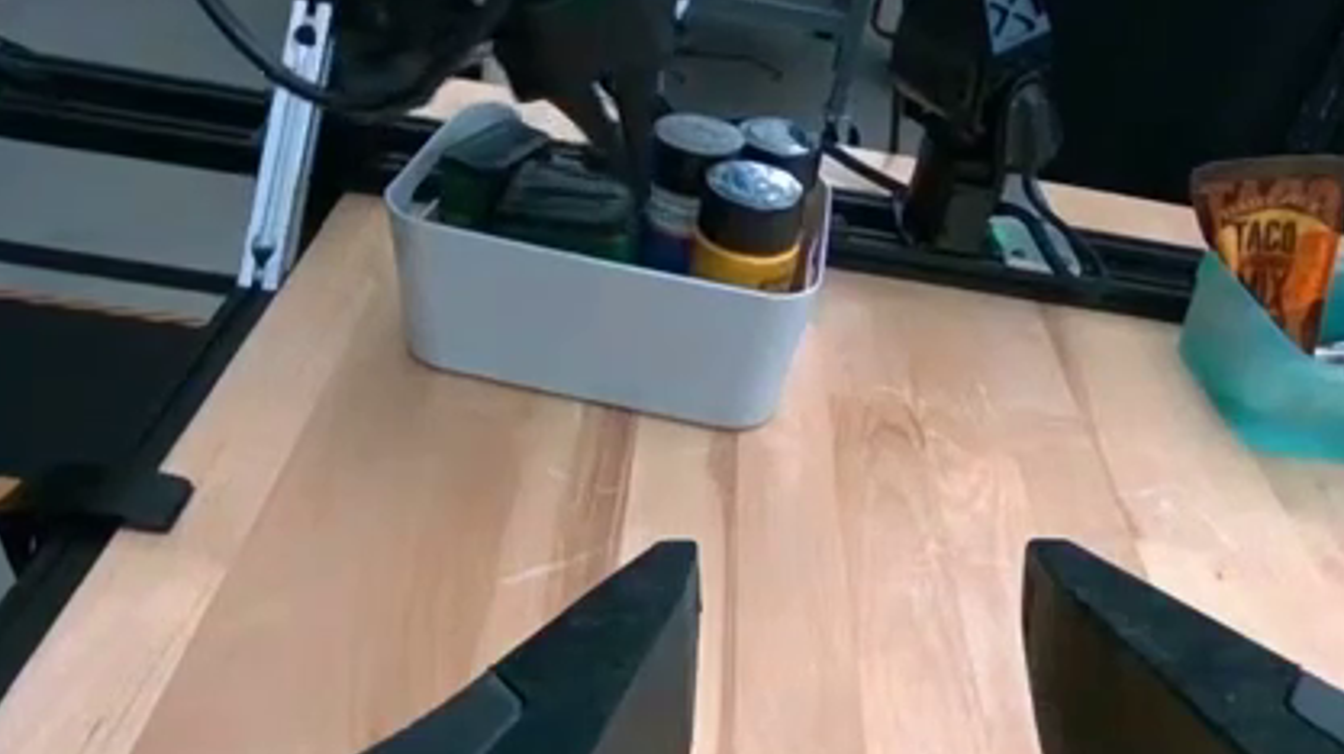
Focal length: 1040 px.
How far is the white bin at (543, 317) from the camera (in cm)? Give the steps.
True size ~ 18.0 cm
Opposite edges: (391, 215), (806, 323)
Size in the image = sqrt((806 - 391)**2 + (323 - 215)**2) = 429 px
Distance = focal length * true size / size in the image = 1040 * 18.0 / 429 = 43.6 cm
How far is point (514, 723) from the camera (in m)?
0.066
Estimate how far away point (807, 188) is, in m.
0.469
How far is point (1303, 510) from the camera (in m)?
0.528
